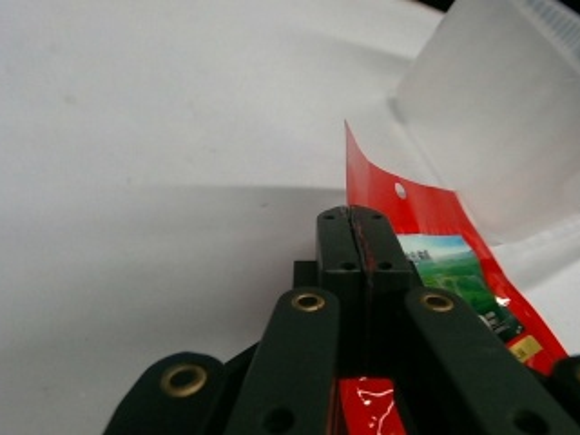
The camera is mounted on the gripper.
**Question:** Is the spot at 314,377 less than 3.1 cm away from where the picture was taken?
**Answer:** No.

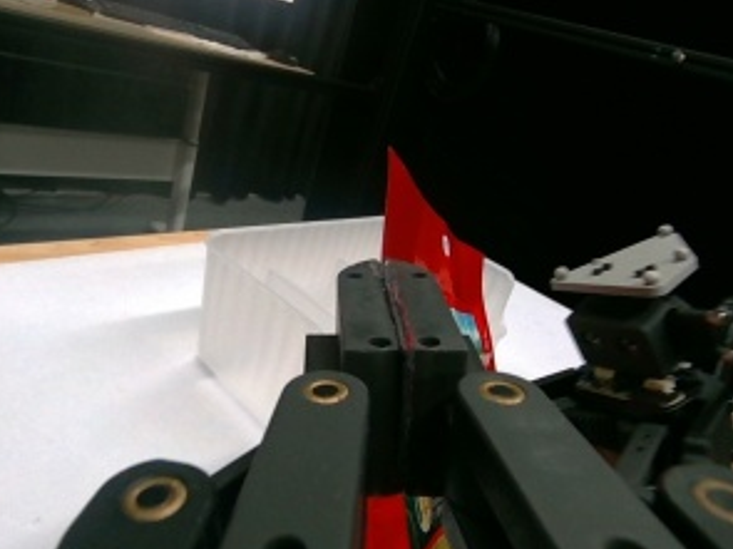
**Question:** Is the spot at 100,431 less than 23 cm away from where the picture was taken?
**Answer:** No.

